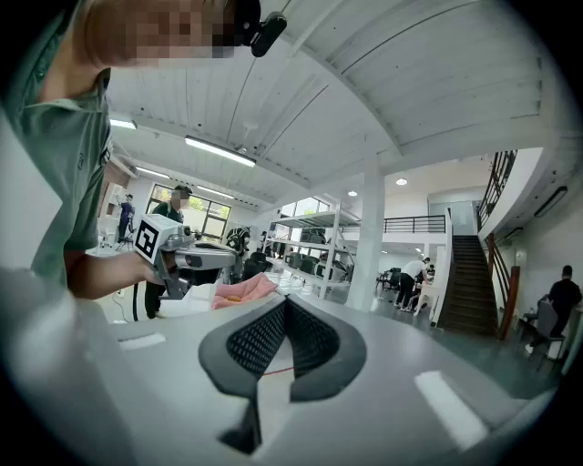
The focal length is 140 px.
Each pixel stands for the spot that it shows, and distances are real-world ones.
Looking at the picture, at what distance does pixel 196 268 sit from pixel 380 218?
6.546ft

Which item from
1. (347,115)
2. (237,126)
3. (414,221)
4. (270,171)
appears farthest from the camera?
(414,221)

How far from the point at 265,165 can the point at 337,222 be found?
1939 mm

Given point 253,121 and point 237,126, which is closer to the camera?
point 253,121

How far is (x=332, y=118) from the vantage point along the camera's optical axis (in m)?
1.394

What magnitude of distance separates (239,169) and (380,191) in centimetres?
312.7

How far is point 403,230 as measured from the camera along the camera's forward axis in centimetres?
585.9

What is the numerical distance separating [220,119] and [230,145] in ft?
1.987

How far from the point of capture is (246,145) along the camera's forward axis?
222.5 cm

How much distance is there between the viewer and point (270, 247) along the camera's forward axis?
615.0 centimetres

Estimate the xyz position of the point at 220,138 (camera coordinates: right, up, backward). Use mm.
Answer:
(-1271, 1668, -2099)

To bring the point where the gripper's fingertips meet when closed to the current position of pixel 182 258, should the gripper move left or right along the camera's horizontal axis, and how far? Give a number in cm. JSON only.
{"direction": "left", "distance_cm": 18.4}

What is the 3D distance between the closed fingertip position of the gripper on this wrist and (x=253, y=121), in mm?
1906

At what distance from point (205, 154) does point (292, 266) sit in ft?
10.229

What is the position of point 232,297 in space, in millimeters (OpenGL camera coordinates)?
(-692, -815, -1490)

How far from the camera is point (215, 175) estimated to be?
3715 millimetres

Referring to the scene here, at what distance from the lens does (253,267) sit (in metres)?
2.490

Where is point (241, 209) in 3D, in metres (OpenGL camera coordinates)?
(-2.116, 0.868, -5.798)

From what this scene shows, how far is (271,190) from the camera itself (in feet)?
13.839

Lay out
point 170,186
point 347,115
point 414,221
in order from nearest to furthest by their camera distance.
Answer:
point 347,115, point 170,186, point 414,221

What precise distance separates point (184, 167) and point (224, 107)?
3004mm

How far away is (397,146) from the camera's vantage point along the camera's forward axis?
4.338ft

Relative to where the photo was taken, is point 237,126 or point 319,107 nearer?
point 319,107

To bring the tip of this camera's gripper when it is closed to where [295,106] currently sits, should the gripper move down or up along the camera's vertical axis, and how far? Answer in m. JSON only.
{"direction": "up", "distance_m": 1.543}

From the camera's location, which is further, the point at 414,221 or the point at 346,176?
the point at 414,221

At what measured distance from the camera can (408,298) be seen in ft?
8.975

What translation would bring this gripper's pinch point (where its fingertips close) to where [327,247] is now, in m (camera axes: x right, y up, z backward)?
(0.442, -0.152, -1.464)
